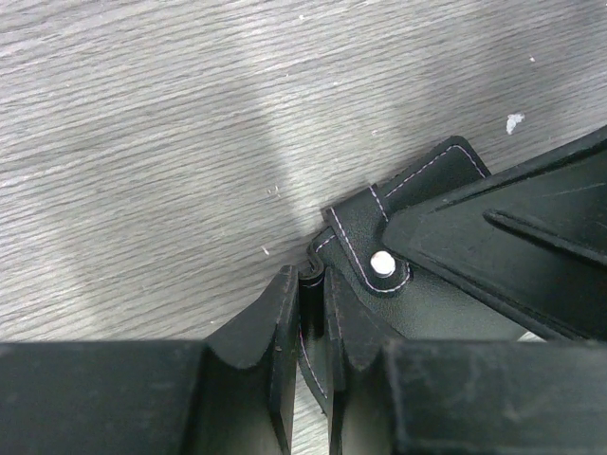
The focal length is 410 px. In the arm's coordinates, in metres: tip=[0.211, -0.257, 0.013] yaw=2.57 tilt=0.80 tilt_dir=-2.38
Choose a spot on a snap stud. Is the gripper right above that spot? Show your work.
Snap stud: at (381, 263)
Going straight down, the gripper lands at: (307, 278)
Gap right in the picture ≈ 0.025 m
Gap up in the picture ≈ 0.007 m
Picture right, in the arm's axes = (cos(yaw), sin(yaw)) = (cos(2.57), sin(2.57)) = (-0.841, 0.541)
Picture up, in the arm's axes = (-sin(yaw), cos(yaw)) = (-0.541, -0.841)
Move = gap right × picture right + gap up × picture up = 0.025 × (-0.841, 0.541) + 0.007 × (-0.541, -0.841) = (-0.025, 0.008) m
Goal = tip + move = (0.211, -0.257) + (-0.025, 0.008) = (0.186, -0.249) m
Length of the move = √((-0.025)² + 0.008²) = 0.026 m
Lined up (within 0.02 m)? 0.026 ≥ 0.02, so no
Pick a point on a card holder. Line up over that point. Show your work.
Card holder: at (421, 174)
Going straight down, the gripper lands at: (307, 278)
Gap right in the picture ≈ 0.042 m
Gap up in the picture ≈ 0.038 m
Picture right, in the arm's axes = (cos(yaw), sin(yaw)) = (cos(2.57), sin(2.57)) = (-0.841, 0.541)
Picture up, in the arm's axes = (-sin(yaw), cos(yaw)) = (-0.541, -0.841)
Move = gap right × picture right + gap up × picture up = 0.042 × (-0.841, 0.541) + 0.038 × (-0.541, -0.841) = (-0.056, -0.009) m
Goal = tip + move = (0.211, -0.257) + (-0.056, -0.009) = (0.155, -0.266) m
Length of the move = √((-0.056)² + (-0.009)²) = 0.057 m
Already lined up (within 0.02 m)? 0.057 ≥ 0.02, so no
